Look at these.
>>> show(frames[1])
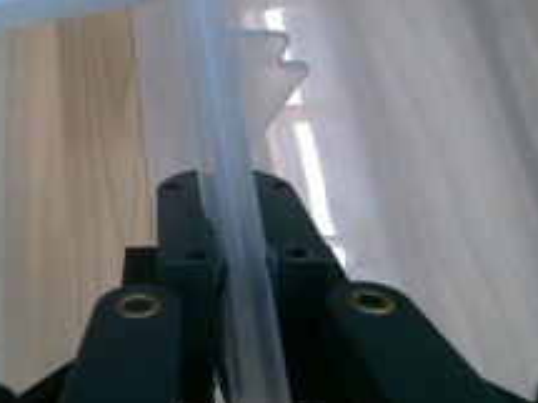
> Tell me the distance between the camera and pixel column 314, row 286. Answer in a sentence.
In this image, the depth of pixel column 314, row 286 is roughly 80 millimetres.
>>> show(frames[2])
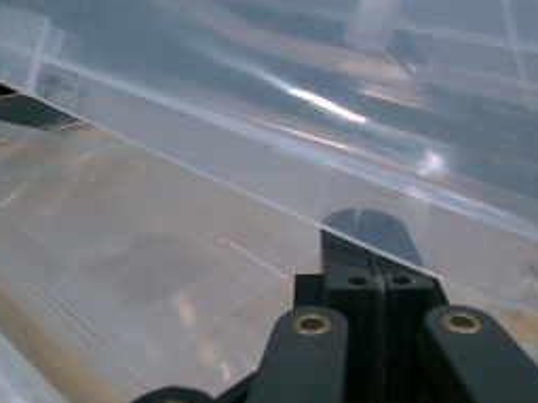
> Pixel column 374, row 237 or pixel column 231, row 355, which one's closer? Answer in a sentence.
Comparing how far pixel column 231, row 355 and pixel column 374, row 237 are from the camera, the nearer is pixel column 374, row 237.
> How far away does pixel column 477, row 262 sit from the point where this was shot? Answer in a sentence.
The camera is separated from pixel column 477, row 262 by 83 millimetres.
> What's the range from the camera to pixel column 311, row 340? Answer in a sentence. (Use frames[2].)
From where the picture was taken, pixel column 311, row 340 is about 66 millimetres away.
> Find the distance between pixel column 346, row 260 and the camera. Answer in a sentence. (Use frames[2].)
Seen from the camera, pixel column 346, row 260 lies at a depth of 88 millimetres.
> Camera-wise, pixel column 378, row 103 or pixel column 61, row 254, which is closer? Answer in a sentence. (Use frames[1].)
Weighing pixel column 378, row 103 against pixel column 61, row 254 for camera distance, the nearer is pixel column 61, row 254.
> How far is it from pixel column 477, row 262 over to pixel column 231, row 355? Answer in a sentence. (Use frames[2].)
From pixel column 477, row 262 to pixel column 231, row 355 it is 216 millimetres.
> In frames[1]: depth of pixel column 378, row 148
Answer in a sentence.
Relative to the camera, pixel column 378, row 148 sits at a depth of 212 millimetres.
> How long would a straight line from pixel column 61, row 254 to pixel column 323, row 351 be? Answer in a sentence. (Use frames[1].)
Taking depth into account, pixel column 61, row 254 and pixel column 323, row 351 are 112 millimetres apart.
